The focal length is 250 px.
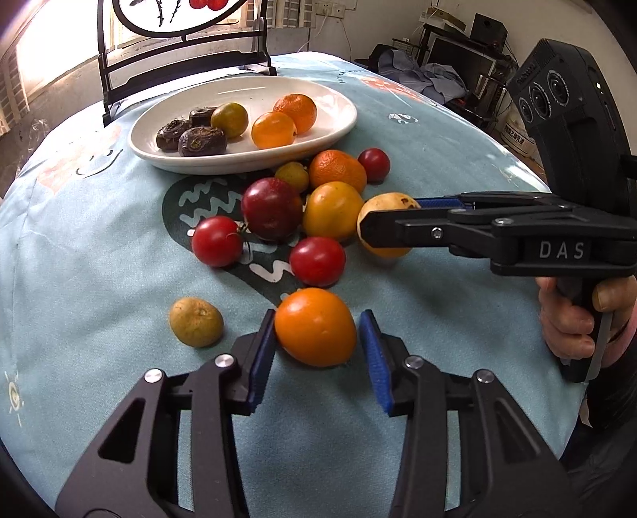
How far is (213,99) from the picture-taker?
27.6 centimetres

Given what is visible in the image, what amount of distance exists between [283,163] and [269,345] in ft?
0.459

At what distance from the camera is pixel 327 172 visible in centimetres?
16.5

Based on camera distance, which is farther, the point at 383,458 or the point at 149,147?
the point at 149,147

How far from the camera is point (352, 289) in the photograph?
0.143 metres

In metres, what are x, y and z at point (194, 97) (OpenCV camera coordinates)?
(-0.175, -0.219, 0.260)

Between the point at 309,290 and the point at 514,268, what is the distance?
0.278ft

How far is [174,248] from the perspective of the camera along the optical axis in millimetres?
144

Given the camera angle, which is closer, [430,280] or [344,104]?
[430,280]

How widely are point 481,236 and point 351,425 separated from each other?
101mm

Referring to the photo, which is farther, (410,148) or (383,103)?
(383,103)

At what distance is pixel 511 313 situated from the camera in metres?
0.137

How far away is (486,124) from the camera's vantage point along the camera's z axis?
0.813 metres

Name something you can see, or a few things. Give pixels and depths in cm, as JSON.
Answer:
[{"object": "dark red plum", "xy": [271, 208], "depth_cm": 13.8}, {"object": "orange fruit", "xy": [315, 326], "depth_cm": 9.7}, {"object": "mandarin", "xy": [336, 169], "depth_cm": 16.4}, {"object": "small brown fruit", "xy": [195, 322], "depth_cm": 9.9}, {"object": "desk", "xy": [458, 139], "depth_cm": 30.0}]

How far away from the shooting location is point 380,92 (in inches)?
14.59

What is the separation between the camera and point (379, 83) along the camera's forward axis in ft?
1.371

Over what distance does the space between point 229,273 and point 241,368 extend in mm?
74

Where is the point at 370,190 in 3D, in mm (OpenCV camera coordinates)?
(44, -53, 202)
